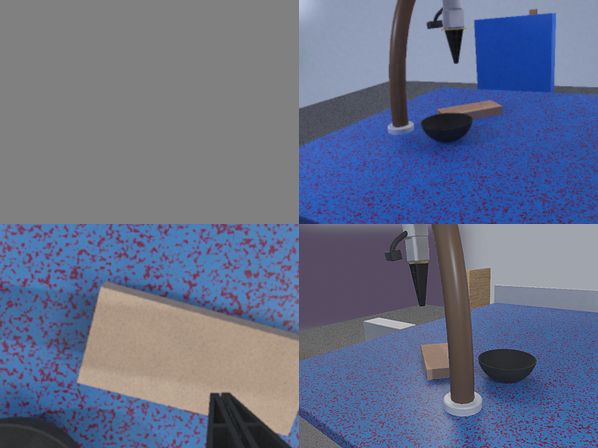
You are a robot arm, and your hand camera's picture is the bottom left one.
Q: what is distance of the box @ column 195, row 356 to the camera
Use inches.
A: 12.4 inches
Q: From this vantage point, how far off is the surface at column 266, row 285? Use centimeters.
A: 32.1 centimeters
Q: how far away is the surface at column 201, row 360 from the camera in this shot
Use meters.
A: 0.317 meters
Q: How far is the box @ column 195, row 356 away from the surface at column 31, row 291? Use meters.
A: 0.183 meters
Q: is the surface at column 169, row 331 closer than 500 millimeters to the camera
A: yep
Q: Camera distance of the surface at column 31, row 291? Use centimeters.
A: 33.6 centimeters
